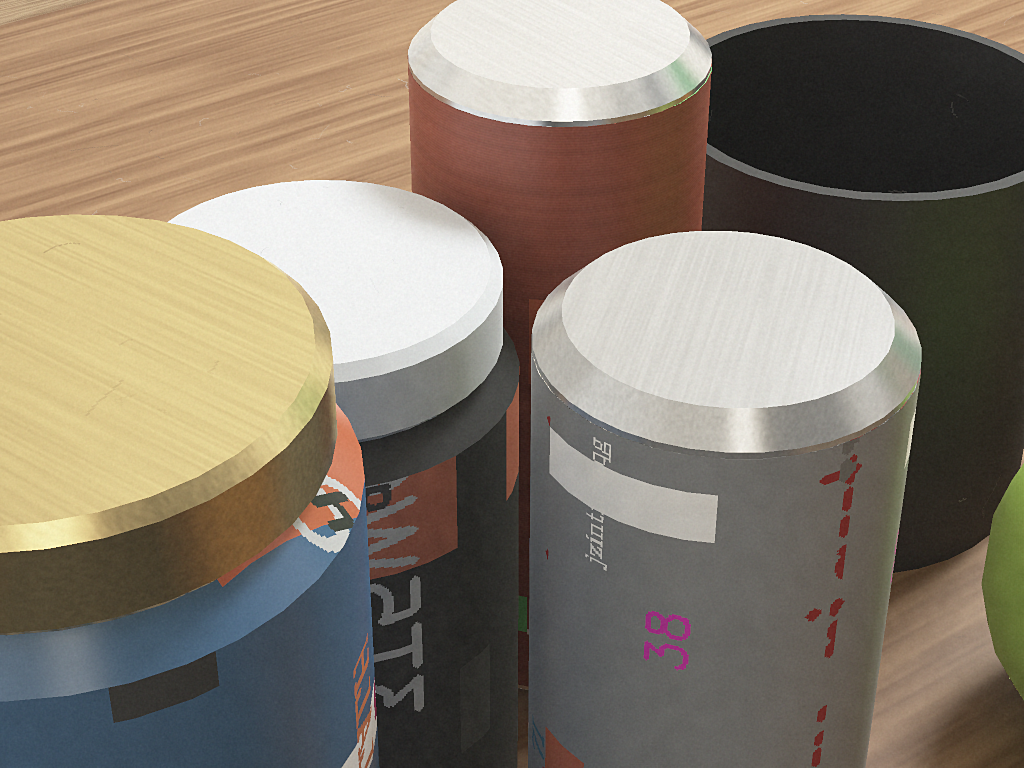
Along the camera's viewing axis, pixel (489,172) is 336 mm out.
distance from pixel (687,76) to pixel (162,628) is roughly 156 mm
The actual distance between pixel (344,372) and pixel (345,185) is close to 56 mm.
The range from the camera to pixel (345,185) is 342 mm.
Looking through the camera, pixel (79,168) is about 588 mm away.
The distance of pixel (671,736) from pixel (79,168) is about 360 mm.
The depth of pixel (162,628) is 221 mm.
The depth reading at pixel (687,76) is 338 mm.
